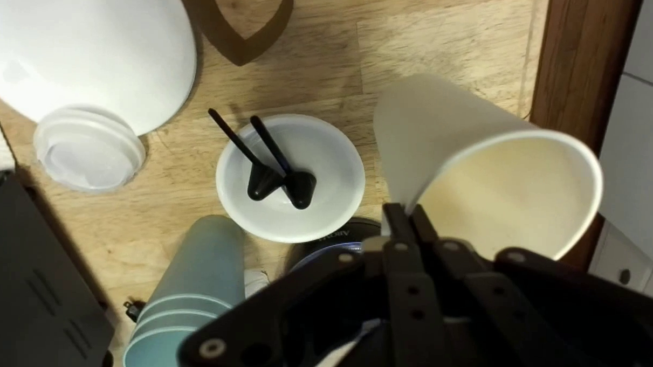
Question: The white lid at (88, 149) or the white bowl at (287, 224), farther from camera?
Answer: white bowl

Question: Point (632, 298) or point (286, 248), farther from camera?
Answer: point (286, 248)

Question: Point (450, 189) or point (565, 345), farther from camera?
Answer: point (450, 189)

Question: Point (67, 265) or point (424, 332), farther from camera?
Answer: point (67, 265)

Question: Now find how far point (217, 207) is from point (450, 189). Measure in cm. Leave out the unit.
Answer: 27.0

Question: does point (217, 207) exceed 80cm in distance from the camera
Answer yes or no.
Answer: No

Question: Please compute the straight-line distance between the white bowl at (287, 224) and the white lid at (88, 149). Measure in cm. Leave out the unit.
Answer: 18.9

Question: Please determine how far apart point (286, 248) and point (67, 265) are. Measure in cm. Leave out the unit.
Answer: 22.9

